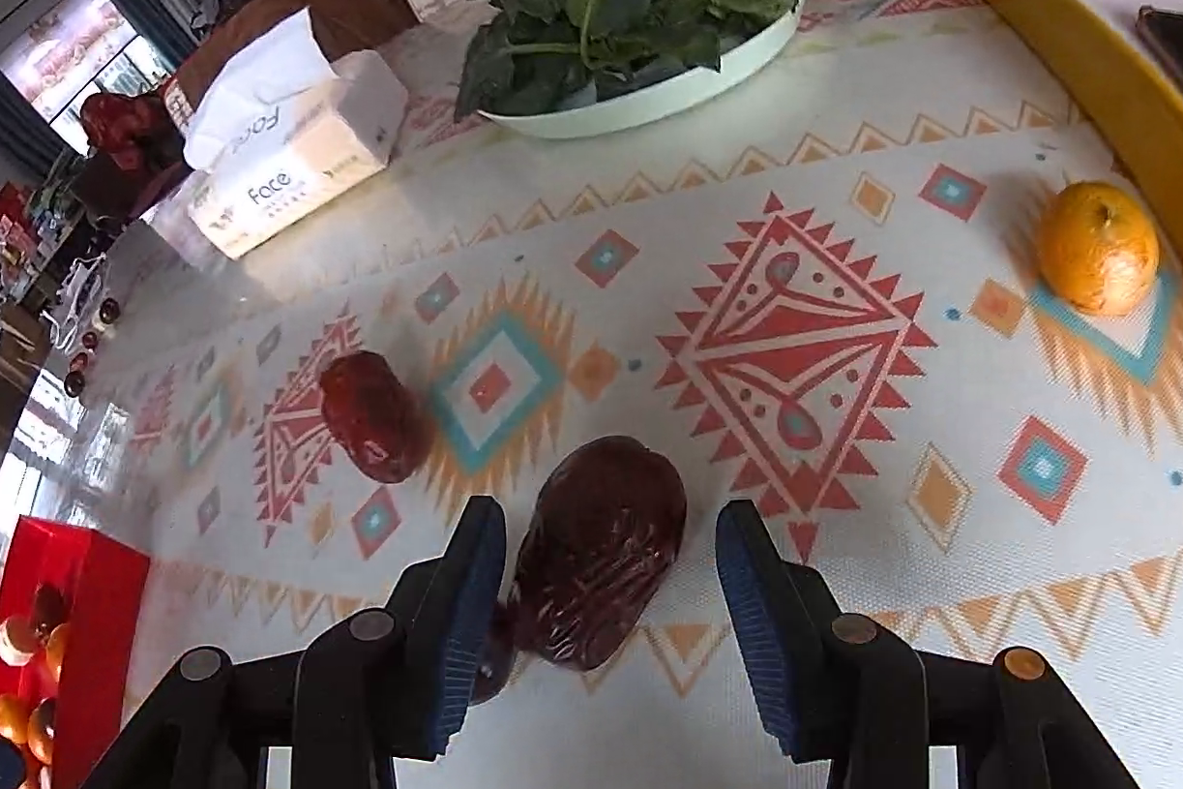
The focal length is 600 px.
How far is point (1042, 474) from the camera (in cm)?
10.3
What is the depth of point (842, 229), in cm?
16.1
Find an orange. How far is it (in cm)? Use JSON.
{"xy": [1097, 248], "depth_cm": 9.7}
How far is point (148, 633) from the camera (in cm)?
19.2
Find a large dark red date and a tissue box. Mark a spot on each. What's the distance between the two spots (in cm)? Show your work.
Large dark red date: at (602, 553), depth ≈ 11.1 cm
Tissue box: at (287, 175), depth ≈ 29.6 cm
Gap in the image plane ≈ 23.2 cm
Depth gap = 29.6 − 11.1 = 18.5 cm
Total distance = √(gap in the image plane² + depth gap²) = √(23.2² + 18.5²) = 29.7 cm
